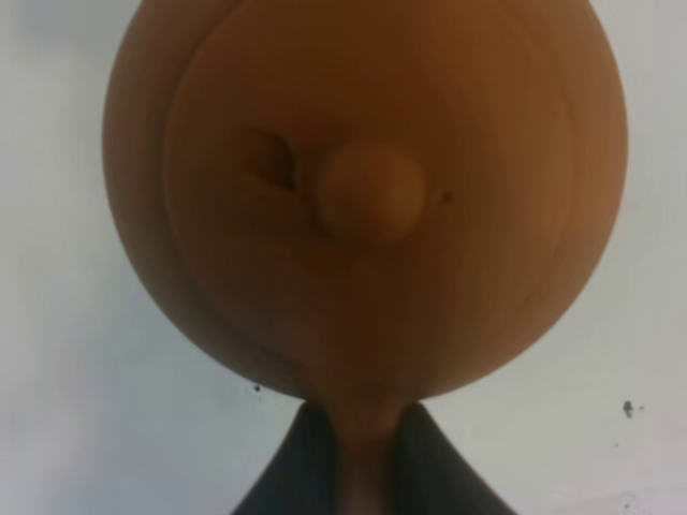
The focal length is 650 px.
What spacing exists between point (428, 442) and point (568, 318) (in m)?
0.20

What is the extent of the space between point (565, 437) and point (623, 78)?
0.506 ft

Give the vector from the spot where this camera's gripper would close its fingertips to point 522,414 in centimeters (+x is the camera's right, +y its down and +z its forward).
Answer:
(7.3, 3.8, 16.6)

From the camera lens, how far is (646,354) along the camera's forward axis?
28.2cm

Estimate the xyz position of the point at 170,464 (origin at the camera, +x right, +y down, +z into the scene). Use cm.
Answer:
(-8.2, 9.3, 30.1)

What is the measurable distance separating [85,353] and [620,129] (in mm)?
244

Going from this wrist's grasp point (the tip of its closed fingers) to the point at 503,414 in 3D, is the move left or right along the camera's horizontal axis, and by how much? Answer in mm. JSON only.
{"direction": "right", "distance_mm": 65}

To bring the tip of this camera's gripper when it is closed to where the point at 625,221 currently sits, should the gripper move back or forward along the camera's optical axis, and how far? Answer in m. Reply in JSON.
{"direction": "forward", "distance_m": 0.146}

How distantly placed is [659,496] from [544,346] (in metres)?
0.09

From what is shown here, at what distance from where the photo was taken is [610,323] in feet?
0.92

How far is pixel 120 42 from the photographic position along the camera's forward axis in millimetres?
262

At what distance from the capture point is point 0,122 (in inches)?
10.64

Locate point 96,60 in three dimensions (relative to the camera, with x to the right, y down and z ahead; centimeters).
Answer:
(-10.2, -8.1, 26.4)

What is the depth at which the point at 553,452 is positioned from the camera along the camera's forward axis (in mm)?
294

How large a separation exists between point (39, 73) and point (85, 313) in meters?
0.10

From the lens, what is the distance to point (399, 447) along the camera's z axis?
0.333ft

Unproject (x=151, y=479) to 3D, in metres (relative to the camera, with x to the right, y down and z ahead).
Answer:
(-0.091, 0.100, 0.303)

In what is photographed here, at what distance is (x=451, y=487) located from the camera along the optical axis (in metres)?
0.09

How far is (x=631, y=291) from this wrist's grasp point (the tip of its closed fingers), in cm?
19.2

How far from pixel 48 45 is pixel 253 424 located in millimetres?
181

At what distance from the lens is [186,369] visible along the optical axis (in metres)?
0.29

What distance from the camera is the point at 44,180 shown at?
274mm
